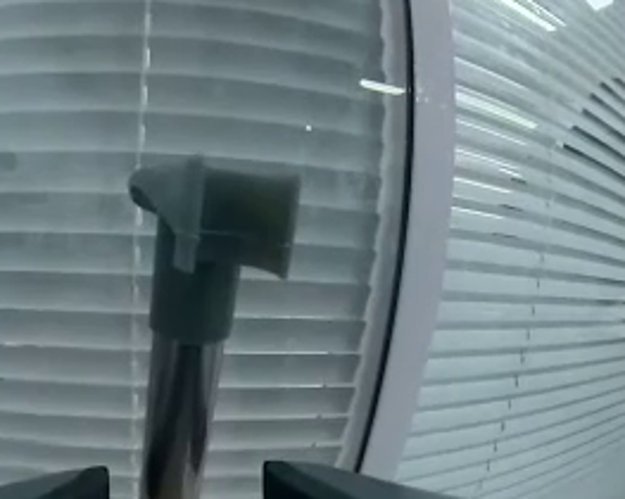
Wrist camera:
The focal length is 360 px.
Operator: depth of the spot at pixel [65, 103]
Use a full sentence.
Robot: From the viewpoint of this photo, the spot at pixel [65, 103] is 153 millimeters away.
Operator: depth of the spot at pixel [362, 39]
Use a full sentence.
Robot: From the viewpoint of this photo, the spot at pixel [362, 39] is 221 millimeters away.
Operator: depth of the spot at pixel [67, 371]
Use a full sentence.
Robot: From the viewpoint of this photo, the spot at pixel [67, 371] is 159 millimeters away.
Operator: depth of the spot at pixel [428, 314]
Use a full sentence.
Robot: From the viewpoint of this photo, the spot at pixel [428, 314] is 241 millimeters away.
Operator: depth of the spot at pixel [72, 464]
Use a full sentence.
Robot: From the viewpoint of this photo, the spot at pixel [72, 464] is 160 millimeters away.
